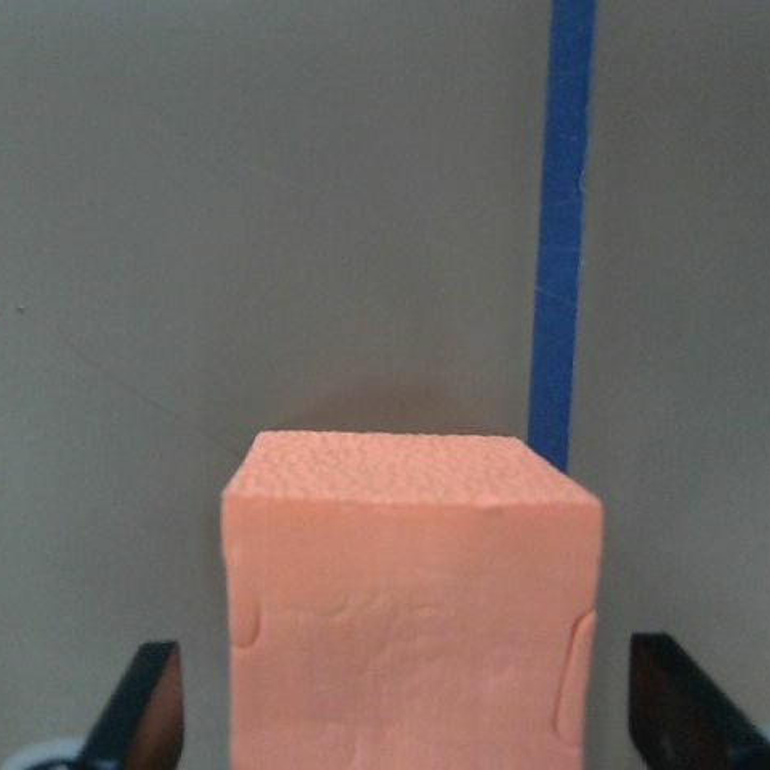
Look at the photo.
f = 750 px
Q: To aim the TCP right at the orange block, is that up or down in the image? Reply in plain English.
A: Direction: up.
